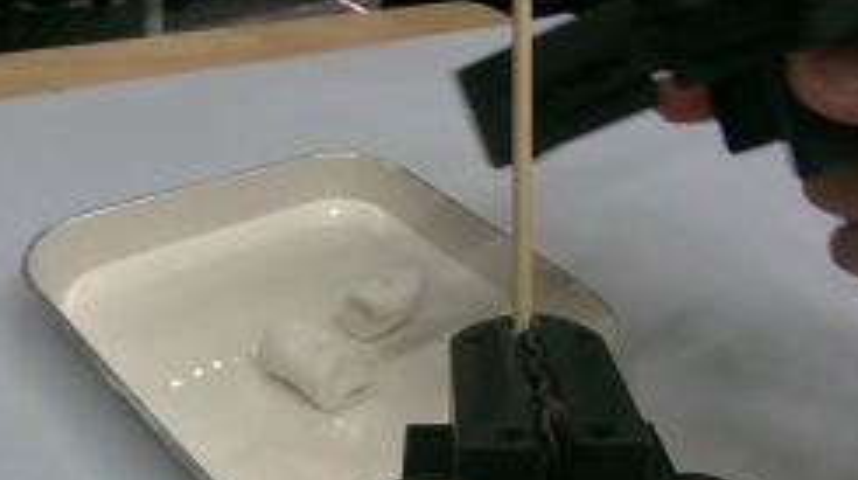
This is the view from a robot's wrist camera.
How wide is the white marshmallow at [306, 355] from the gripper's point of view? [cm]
about 2.0 cm
